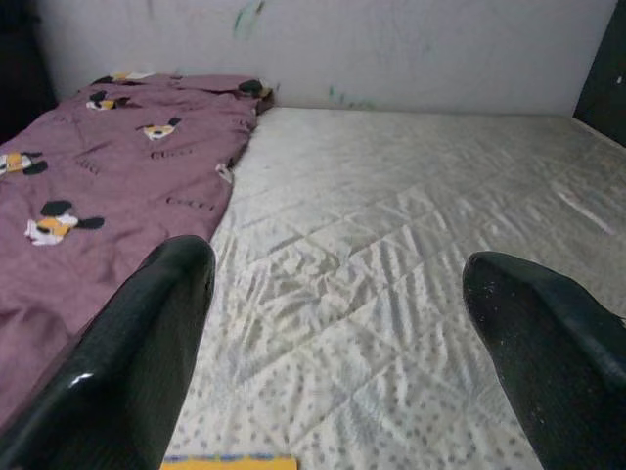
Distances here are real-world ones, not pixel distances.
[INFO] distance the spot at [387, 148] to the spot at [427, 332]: 64.6 cm.
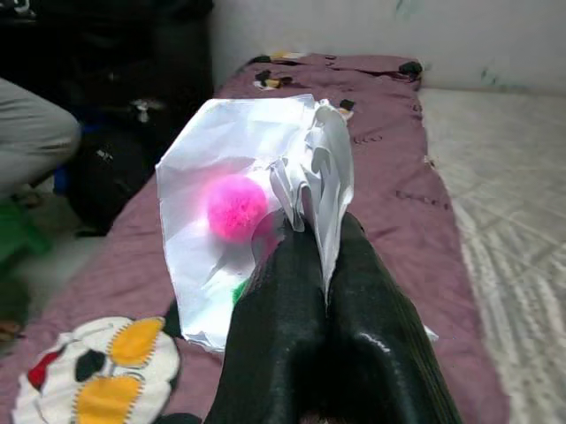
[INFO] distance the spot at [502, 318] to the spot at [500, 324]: 1.2 cm.
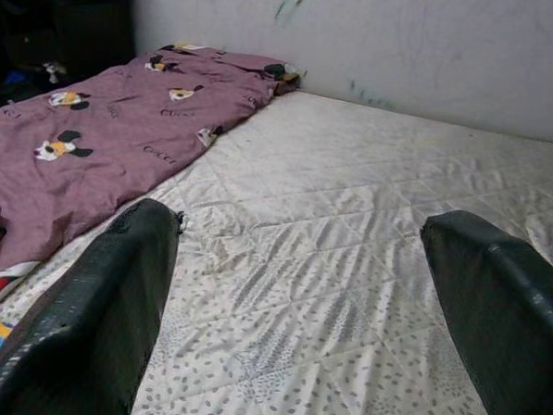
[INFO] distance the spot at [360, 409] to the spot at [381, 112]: 102.7 cm.
